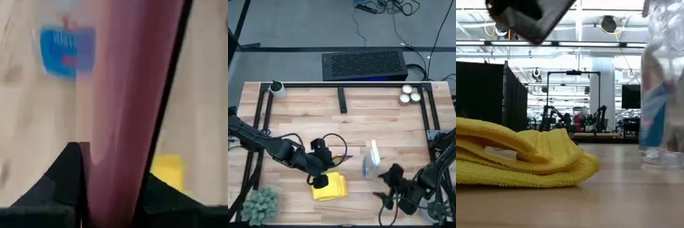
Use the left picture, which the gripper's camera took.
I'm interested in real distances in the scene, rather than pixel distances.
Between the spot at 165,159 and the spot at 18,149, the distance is 16.6 centimetres.
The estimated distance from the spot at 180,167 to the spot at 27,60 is 22.9 centimetres.
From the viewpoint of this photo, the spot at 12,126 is 28.7 centimetres away.
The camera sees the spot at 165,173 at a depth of 27.8 centimetres.
